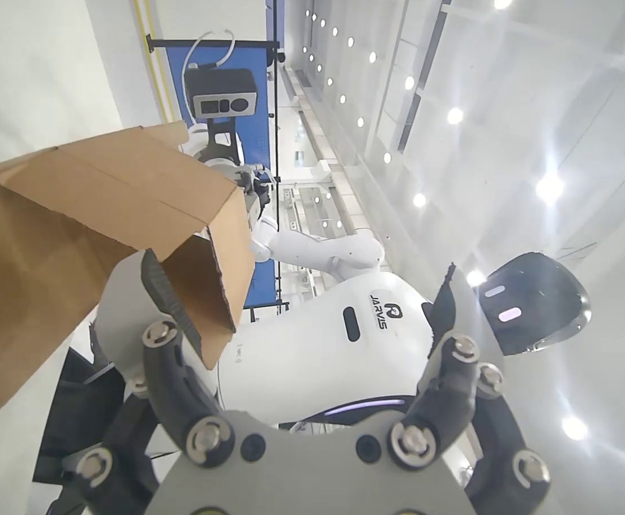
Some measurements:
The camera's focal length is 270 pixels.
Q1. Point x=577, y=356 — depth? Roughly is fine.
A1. That's 3.25 m.

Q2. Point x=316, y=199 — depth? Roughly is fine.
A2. That's 6.99 m.

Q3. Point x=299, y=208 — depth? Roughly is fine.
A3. That's 6.70 m.

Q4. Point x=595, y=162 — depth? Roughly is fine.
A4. That's 3.27 m.

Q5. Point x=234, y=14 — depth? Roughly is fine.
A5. That's 2.31 m.

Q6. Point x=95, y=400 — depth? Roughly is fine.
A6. That's 0.70 m.

